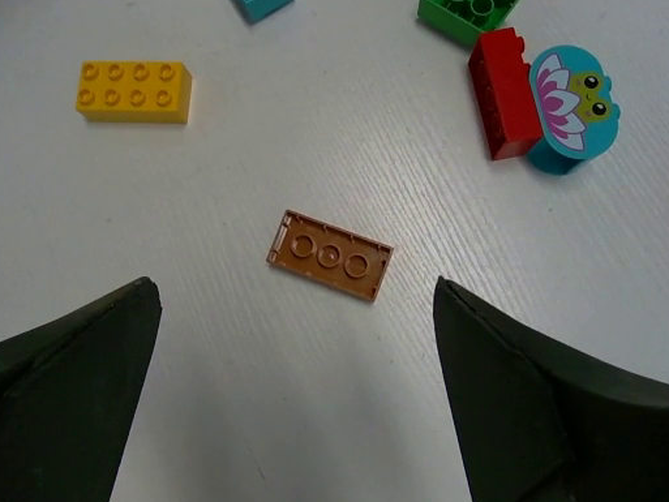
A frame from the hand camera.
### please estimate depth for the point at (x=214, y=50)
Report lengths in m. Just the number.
0.316

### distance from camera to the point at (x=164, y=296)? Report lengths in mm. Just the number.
296

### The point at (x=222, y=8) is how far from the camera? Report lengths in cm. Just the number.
32.0

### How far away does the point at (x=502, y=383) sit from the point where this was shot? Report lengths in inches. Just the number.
3.9

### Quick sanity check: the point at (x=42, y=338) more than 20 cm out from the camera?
nope

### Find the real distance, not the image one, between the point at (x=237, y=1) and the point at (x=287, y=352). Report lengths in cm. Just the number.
22.2

